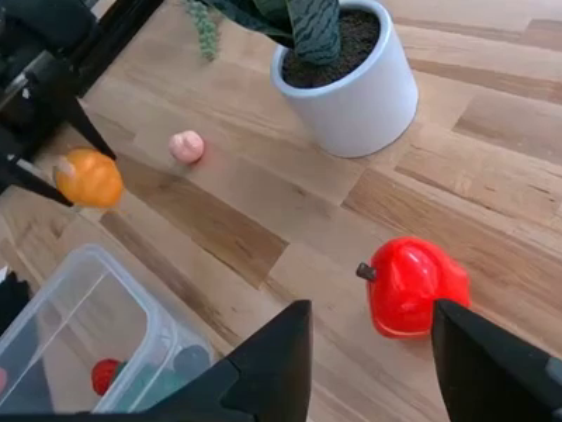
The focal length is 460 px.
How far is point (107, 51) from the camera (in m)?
0.64
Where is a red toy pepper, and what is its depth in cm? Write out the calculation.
Pixel: (412, 275)
Edge pixels: (371, 314), (449, 257)
Size in pixels = √((449 - 371)² + (314 - 257)²) = 97 px
Physical size ≈ 5.5 cm
Depth = focal length × physical size / size in pixels = 460 × 5.5 / 97 = 26.1 cm
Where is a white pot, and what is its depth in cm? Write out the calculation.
Pixel: (358, 111)
Edge pixels: (303, 118), (400, 45)
Size in pixels = √((400 - 303)² + (118 - 45)²) = 121 px
Physical size ≈ 8.6 cm
Depth = focal length × physical size / size in pixels = 460 × 8.6 / 121 = 32.7 cm
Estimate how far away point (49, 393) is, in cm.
39.3
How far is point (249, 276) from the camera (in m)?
0.36
